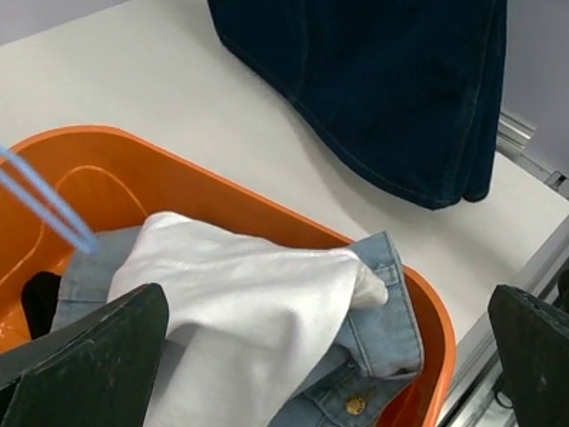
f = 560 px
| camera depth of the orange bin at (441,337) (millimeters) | 399 |
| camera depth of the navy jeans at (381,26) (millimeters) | 639 |
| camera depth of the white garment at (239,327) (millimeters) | 248 |
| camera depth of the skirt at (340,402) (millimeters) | 456 |
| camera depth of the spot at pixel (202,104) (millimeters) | 771 |
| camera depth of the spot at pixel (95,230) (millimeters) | 553 |
